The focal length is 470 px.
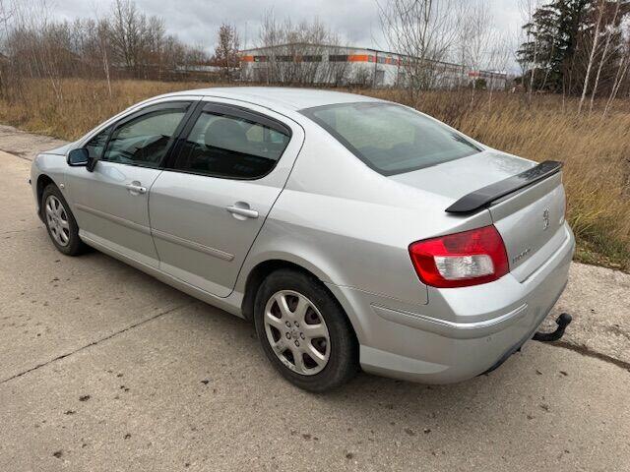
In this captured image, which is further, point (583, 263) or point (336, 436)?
point (583, 263)

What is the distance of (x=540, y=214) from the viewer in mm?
2303

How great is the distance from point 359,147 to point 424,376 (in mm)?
1147

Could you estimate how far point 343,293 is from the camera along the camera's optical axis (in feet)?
6.97

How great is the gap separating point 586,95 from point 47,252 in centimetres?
1201

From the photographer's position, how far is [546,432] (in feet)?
7.37

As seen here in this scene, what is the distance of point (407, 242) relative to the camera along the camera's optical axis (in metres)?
1.93

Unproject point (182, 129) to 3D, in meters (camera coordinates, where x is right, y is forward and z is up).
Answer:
(-0.85, 3.01, 0.68)

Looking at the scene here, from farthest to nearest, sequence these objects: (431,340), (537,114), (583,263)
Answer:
(537,114)
(583,263)
(431,340)

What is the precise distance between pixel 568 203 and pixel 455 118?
120 inches

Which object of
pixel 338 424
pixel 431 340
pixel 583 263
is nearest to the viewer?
pixel 431 340

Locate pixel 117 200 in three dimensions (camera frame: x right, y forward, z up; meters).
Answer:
(-1.40, 3.33, 0.26)

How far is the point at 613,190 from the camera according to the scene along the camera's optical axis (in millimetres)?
5086

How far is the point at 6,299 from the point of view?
346 centimetres

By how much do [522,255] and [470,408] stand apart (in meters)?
0.87

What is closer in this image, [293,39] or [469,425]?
[469,425]

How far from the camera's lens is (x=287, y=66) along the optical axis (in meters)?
19.4

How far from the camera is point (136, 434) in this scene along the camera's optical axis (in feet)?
7.20

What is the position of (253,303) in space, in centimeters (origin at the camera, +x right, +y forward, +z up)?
(-35, 267, -38)

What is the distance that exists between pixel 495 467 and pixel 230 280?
1.62m

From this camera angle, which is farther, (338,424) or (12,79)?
(12,79)

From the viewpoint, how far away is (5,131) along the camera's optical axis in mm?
12984

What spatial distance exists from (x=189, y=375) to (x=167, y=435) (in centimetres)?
47
